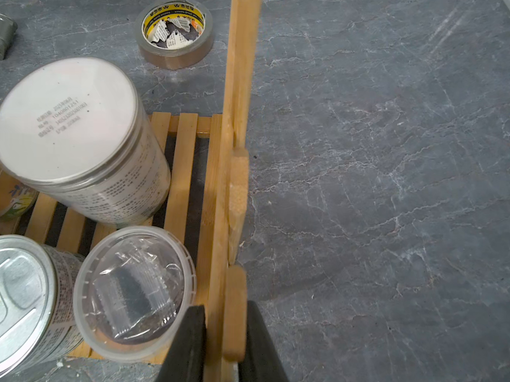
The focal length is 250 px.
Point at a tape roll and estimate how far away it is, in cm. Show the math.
Position in the image: (168, 50)
Endpoints: (137, 42), (212, 22)
Span in pixels = √((212 - 137)² + (42 - 22)²) = 78 px
True span ≈ 10.1 cm
Depth = focal length · true span / span in pixels = 250 · 10.1 / 78 = 32.4 cm
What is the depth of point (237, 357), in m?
0.063
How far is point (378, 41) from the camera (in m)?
0.335
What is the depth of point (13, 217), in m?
0.227
